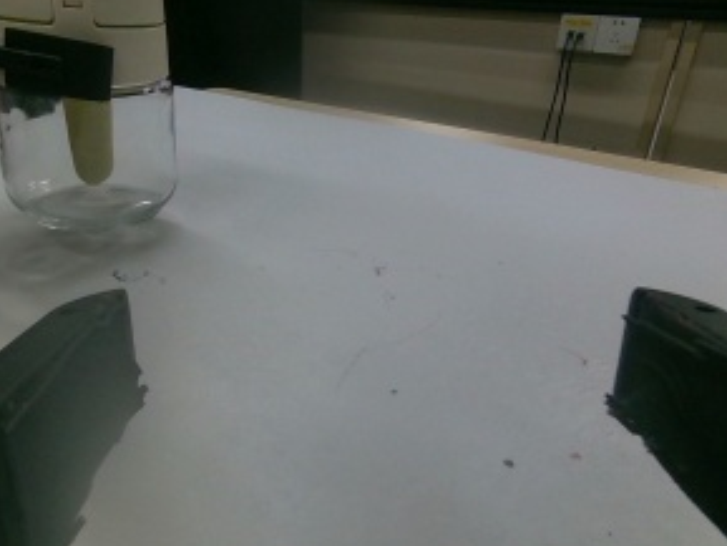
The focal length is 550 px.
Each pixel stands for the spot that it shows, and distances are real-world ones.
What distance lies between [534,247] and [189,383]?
19.2 centimetres

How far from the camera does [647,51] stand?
51.62 inches

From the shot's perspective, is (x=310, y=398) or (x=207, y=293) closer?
(x=310, y=398)

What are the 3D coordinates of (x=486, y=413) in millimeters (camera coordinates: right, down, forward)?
(42, 49, 192)

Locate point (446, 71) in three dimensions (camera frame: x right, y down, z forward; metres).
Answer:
(0.227, -0.557, 1.532)

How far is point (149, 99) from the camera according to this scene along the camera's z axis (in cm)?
25.7

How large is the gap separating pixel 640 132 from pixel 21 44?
1.466 m

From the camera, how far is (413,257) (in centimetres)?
28.8

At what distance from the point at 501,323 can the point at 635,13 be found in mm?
1337

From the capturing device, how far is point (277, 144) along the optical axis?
1.461 ft

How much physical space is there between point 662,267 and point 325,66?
1.563 m

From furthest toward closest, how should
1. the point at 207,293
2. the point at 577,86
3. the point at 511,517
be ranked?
the point at 577,86 → the point at 207,293 → the point at 511,517

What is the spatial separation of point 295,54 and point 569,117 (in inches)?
29.11

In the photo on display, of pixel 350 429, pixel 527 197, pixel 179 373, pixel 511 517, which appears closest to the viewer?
pixel 511 517

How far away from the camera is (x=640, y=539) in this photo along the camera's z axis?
153 millimetres

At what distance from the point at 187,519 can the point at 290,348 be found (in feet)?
0.268

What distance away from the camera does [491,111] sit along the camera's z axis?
60.07 inches

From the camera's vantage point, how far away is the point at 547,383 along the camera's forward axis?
0.678 ft

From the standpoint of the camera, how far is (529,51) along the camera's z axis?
1.418 m

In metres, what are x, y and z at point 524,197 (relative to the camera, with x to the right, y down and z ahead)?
(0.103, -0.049, 0.360)

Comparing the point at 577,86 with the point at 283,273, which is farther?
the point at 577,86

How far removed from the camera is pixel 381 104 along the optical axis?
166.3 centimetres

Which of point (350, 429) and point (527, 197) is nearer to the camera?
point (350, 429)
